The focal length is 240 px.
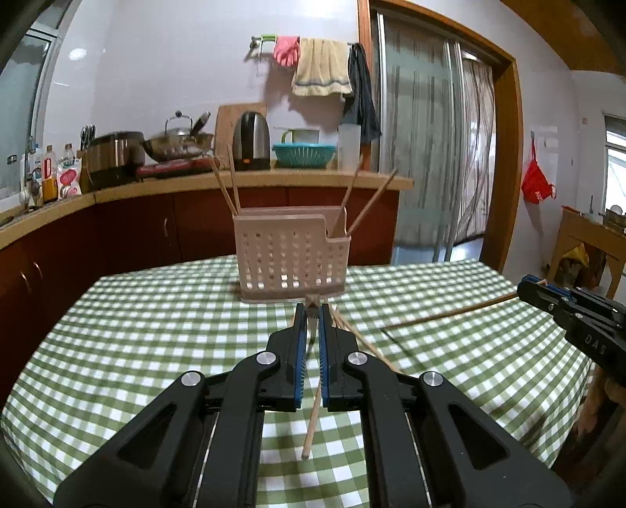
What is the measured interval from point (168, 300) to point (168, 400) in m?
0.38

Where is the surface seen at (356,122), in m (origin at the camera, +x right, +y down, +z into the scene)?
(0.220, -0.649, 1.069)

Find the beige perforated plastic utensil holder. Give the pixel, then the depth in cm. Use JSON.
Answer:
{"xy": [290, 258], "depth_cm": 36.6}

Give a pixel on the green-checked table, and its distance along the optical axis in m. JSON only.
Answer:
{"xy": [157, 332], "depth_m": 0.289}

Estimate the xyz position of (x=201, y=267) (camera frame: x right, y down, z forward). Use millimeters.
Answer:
(-260, 35, 524)

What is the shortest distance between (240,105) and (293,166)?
474 mm

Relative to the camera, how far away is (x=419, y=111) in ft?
4.57

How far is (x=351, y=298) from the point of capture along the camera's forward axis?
0.41 metres

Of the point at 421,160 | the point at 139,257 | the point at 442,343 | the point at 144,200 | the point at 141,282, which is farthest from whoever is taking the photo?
the point at 421,160

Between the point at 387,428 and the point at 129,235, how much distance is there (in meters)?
0.91

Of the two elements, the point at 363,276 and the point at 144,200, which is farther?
the point at 144,200

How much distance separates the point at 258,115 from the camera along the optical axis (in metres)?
0.76

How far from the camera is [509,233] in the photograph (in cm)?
154.1

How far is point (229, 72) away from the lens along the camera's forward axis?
95.6 centimetres

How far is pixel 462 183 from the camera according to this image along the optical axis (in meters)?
1.46

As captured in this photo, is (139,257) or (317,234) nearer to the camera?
(317,234)

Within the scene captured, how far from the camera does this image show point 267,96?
104.5cm

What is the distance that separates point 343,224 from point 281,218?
0.12 meters

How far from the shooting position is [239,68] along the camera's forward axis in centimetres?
95.7
